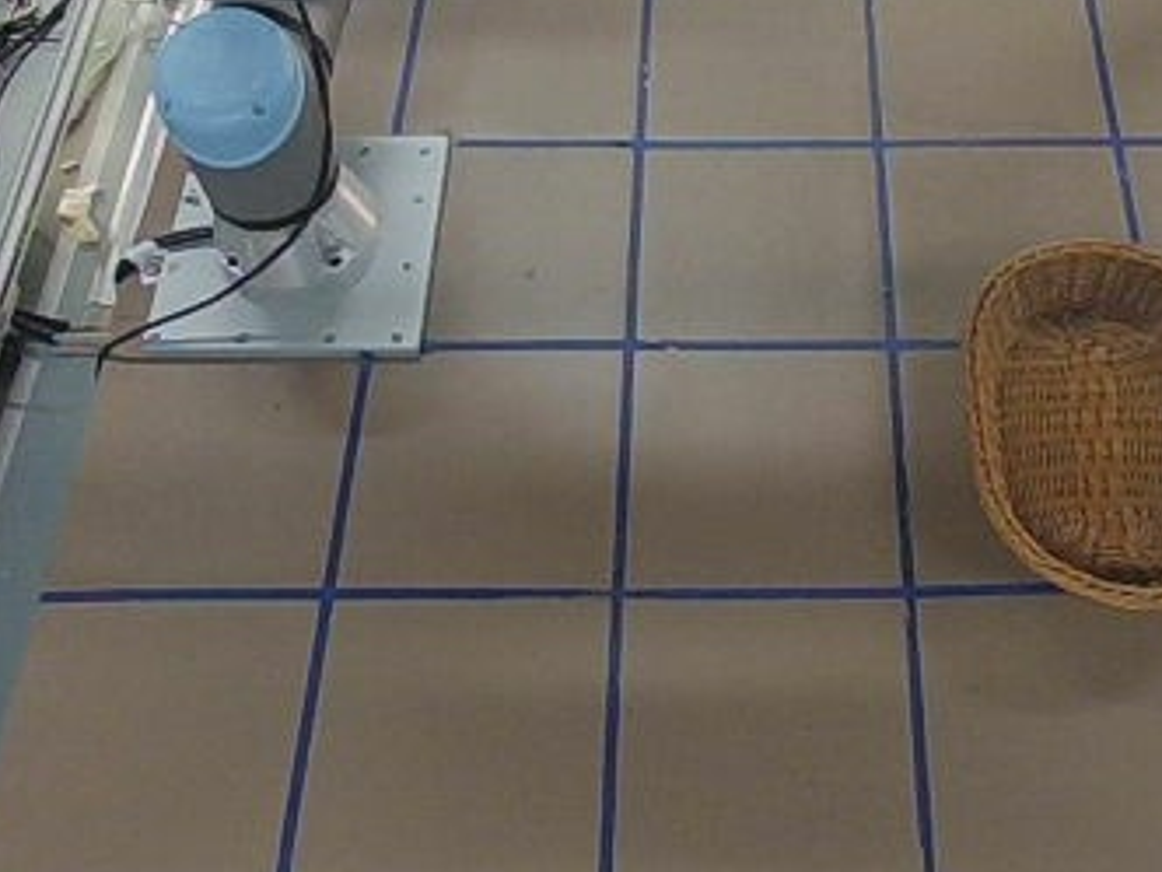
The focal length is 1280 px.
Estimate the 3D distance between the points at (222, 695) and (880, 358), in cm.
62.4
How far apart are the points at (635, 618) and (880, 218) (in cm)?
46.6
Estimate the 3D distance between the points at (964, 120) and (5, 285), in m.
1.582
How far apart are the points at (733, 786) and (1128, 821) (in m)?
0.301
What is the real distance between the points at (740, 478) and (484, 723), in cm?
29.4
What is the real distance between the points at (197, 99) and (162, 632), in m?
0.432
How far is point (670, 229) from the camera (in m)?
1.252
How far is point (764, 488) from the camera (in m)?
1.114
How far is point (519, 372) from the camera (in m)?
1.173
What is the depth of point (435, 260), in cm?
122.6
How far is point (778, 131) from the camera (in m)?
1.308
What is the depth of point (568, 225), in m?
1.256
